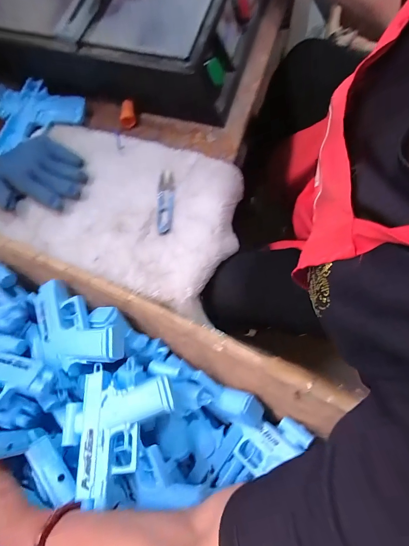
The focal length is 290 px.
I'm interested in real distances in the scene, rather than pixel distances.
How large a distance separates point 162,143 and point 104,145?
0.089 meters

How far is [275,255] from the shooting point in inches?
18.61

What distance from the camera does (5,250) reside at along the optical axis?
0.418 metres

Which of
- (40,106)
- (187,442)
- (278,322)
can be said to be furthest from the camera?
(40,106)

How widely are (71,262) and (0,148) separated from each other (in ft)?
0.760

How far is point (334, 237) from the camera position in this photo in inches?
10.28

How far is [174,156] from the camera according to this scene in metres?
0.453

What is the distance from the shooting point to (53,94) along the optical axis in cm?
50.3

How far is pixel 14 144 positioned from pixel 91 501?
1.681 ft

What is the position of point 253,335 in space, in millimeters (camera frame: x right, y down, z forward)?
(80, 101, 460)

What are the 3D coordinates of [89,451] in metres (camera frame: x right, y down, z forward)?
(-0.127, 0.198, 0.317)

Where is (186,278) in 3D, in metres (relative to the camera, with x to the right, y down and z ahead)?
(-0.023, 0.008, 0.388)

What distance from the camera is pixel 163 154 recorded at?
45.6 cm

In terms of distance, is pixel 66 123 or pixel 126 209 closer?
pixel 126 209

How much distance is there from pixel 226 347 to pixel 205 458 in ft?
0.597

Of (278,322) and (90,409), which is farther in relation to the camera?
(278,322)

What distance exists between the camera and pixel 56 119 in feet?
1.631

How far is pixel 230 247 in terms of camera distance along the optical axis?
1.377ft

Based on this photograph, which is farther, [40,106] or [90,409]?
[40,106]

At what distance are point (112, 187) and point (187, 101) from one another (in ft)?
0.580

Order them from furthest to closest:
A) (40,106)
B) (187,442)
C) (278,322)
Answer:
(40,106) → (278,322) → (187,442)

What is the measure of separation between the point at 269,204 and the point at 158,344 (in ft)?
2.084

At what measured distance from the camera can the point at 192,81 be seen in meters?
0.434
